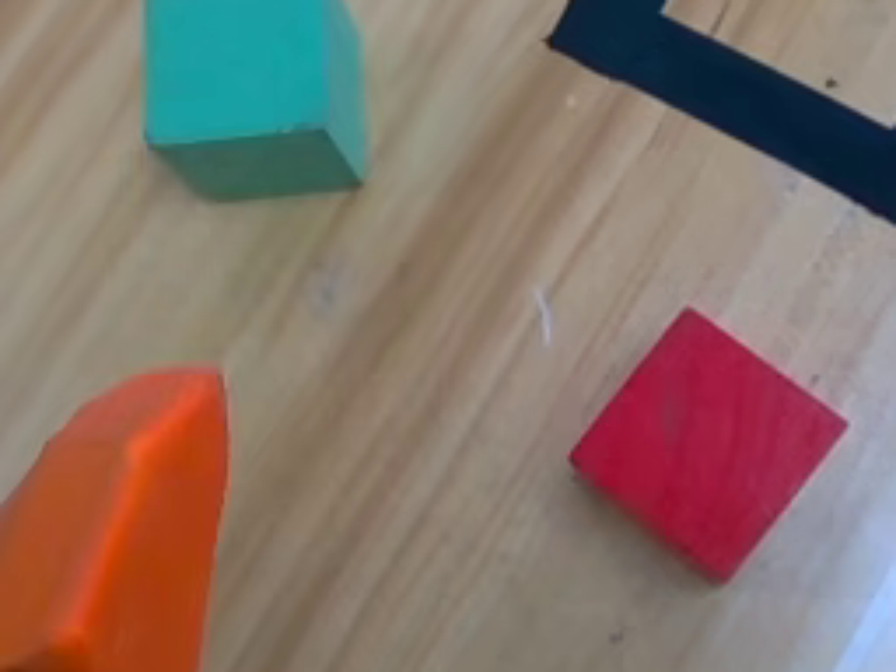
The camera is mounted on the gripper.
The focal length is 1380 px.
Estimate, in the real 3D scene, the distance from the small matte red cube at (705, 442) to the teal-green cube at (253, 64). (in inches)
5.0 inches

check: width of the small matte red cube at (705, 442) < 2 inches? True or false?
true

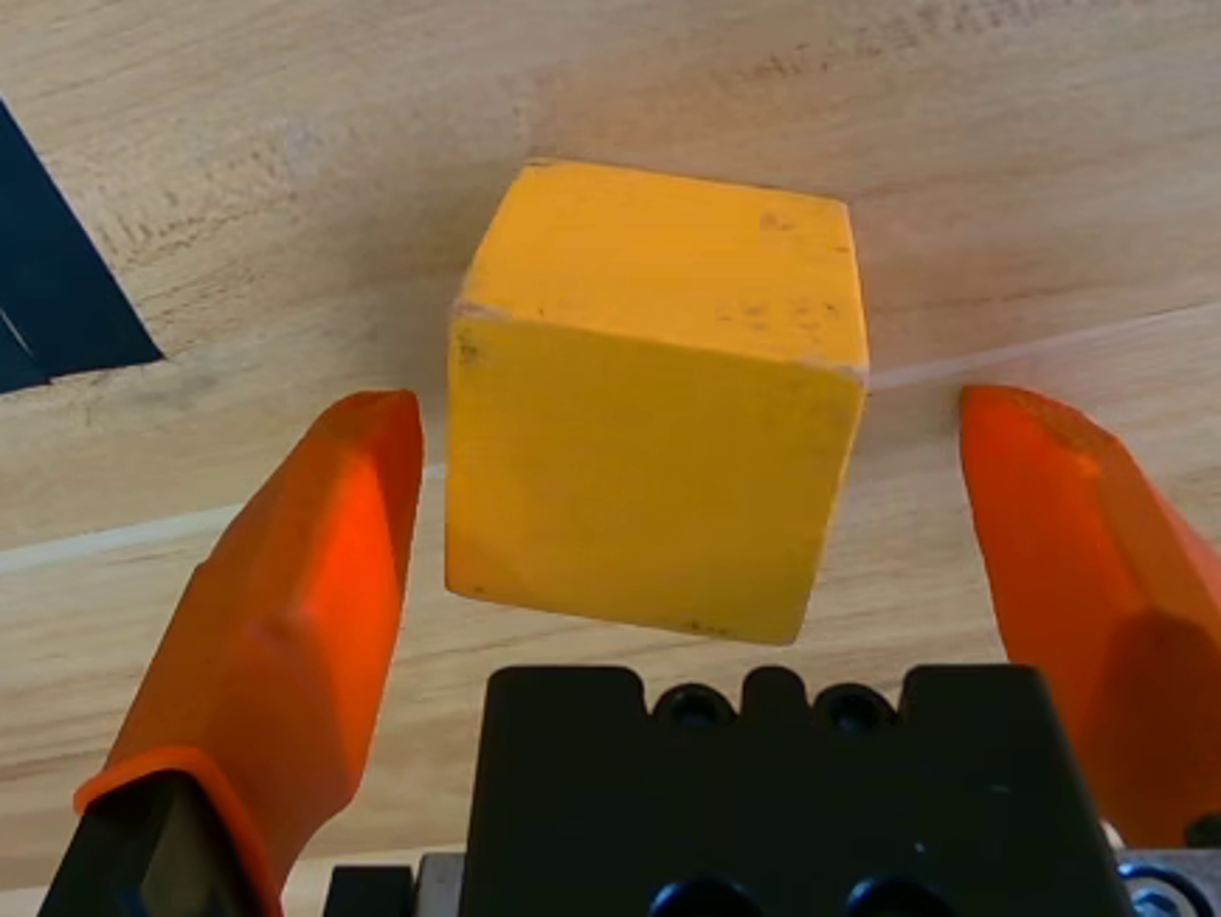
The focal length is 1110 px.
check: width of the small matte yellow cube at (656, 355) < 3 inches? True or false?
true

